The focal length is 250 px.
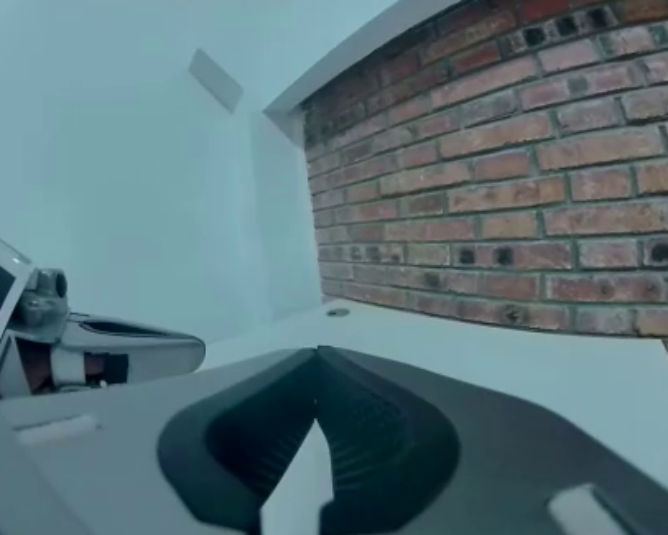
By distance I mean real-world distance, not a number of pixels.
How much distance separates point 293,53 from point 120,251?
0.752 m

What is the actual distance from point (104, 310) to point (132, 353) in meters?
0.693

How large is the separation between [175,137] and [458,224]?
84.7 centimetres

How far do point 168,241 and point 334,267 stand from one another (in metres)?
0.528

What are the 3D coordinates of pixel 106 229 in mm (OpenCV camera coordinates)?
(-650, -89, 547)

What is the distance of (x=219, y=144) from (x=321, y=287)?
2.021ft

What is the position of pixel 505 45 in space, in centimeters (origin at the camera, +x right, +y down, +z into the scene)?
(34.4, -41.3, 31.4)

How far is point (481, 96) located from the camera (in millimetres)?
386

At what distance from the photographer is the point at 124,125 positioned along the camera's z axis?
0.535 metres

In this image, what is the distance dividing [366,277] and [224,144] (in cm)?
65.3

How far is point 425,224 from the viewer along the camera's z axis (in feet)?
1.805

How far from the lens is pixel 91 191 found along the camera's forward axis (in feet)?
1.657

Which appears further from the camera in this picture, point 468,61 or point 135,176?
point 135,176

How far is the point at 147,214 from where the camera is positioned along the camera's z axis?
0.617m

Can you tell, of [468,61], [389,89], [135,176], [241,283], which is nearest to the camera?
[468,61]

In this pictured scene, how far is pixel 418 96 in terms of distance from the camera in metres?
0.479

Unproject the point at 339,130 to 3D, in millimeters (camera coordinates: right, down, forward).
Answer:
(21, -406, 672)

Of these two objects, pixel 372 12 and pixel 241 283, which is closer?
pixel 372 12

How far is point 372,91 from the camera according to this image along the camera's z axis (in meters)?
0.558

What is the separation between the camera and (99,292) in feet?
1.794

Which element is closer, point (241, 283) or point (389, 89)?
point (389, 89)

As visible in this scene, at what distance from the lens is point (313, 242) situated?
2.786 ft

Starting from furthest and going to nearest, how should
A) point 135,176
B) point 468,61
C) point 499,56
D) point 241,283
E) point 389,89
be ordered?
point 241,283, point 135,176, point 389,89, point 468,61, point 499,56
